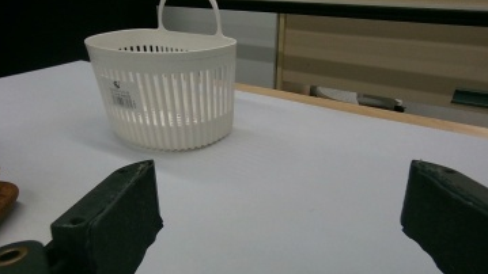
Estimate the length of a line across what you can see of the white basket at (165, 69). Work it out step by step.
Physical size ≈ 13.9 cm
Edges: (102, 95), (236, 53)
Size in the image = sqrt((236 - 102)^2 + (95 - 53)^2) = 140 px
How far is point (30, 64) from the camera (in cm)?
129.2
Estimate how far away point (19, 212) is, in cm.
22.1
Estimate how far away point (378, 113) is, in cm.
46.6
